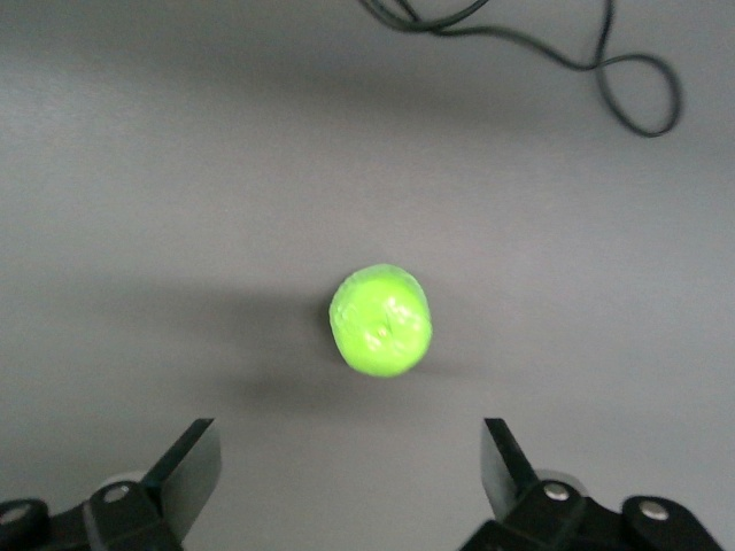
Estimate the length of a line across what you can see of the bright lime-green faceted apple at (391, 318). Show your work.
Real size: about 6.3 cm
Opposite edges: (333, 333), (429, 309)
Size in the image = sqrt((429 - 333)^2 + (333 - 309)^2) = 99 px
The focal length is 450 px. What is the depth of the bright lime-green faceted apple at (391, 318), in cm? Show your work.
Distance = focal length * real size / size in the image = 450 * 6.3 / 99 = 28.6 cm
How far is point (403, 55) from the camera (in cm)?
32.3
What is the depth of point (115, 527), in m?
0.093
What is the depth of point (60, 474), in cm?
35.8
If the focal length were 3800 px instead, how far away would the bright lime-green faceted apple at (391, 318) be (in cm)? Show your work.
Distance = focal length * real size / size in the image = 3800 * 6.3 / 99 = 241.8 cm
